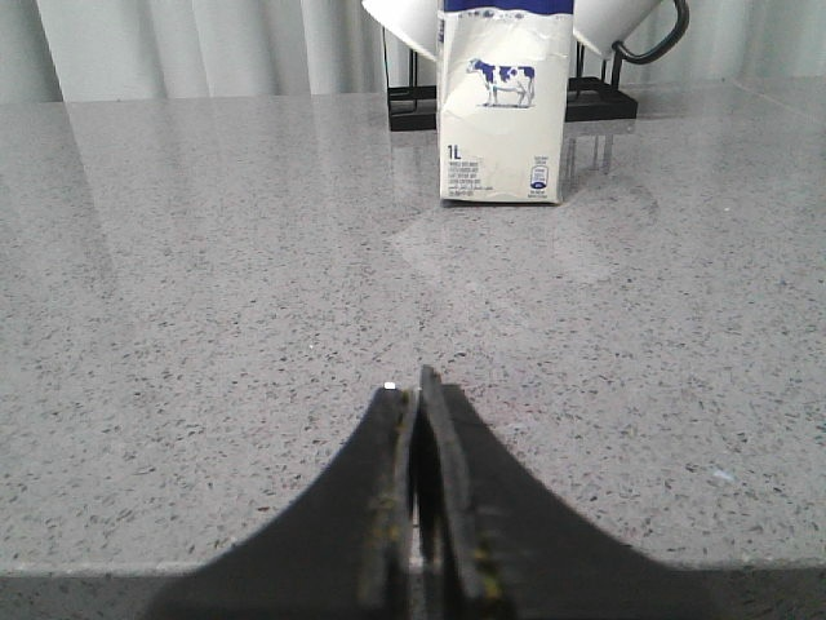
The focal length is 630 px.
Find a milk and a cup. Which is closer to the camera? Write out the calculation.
Milk: at (503, 48), depth: about 35.1 cm
Cup: at (603, 22), depth: about 51.9 cm
Depths: 35.1 < 51.9
Closer to the camera: milk
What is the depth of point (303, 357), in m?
0.26
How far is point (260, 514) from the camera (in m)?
0.19
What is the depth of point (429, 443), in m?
0.10
